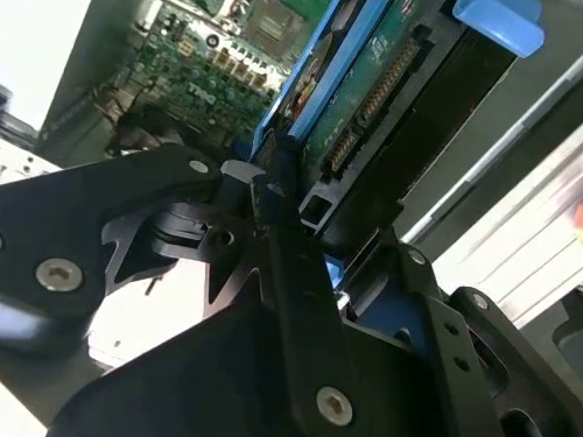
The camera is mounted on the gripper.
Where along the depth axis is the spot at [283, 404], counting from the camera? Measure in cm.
6.2 centimeters
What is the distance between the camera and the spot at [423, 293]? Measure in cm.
11.1 centimeters
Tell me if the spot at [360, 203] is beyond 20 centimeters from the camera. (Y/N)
N
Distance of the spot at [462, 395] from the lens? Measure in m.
0.077 meters
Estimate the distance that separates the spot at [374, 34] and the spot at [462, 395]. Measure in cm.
10.0 centimeters
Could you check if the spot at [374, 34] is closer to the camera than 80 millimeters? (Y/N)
N
